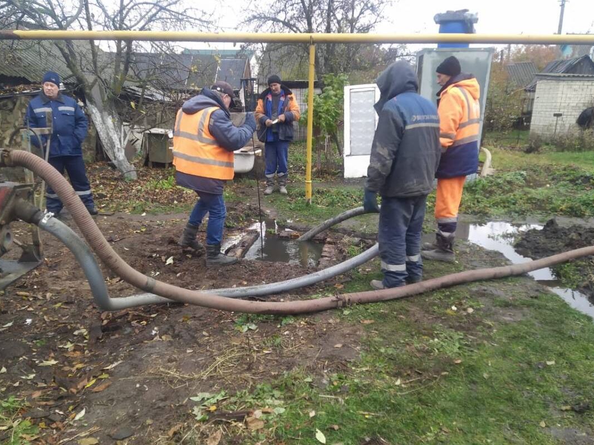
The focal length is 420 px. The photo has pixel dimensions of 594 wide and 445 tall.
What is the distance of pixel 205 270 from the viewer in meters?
4.28

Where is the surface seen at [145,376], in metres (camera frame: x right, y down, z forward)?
(-0.96, 0.97, 2.60)

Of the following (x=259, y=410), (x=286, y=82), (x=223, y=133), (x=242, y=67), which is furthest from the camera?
(x=242, y=67)

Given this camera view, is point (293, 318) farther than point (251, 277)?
No

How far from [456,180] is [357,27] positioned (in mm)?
16366

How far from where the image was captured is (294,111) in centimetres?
769

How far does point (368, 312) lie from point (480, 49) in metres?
6.28

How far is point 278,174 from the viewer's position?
809cm

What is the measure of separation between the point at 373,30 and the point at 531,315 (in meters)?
17.7

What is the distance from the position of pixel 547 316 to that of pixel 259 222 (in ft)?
13.0

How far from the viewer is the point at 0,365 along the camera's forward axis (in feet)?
8.93

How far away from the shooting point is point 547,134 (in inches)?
703

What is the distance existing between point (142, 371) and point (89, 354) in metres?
0.54

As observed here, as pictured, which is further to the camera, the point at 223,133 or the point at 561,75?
the point at 561,75

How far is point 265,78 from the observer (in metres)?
22.0

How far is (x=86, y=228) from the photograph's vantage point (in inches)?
104

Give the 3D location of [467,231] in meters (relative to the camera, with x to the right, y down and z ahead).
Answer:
(2.38, 0.12, 5.88)

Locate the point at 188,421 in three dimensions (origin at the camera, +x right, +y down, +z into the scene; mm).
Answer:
(-578, 1062, 2199)

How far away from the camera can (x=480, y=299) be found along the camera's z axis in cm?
372

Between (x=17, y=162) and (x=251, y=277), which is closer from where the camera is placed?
(x=17, y=162)

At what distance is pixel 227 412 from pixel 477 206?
594 cm

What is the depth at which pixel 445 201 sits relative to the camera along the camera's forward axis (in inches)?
175

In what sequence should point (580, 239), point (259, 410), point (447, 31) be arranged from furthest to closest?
point (447, 31) > point (580, 239) > point (259, 410)
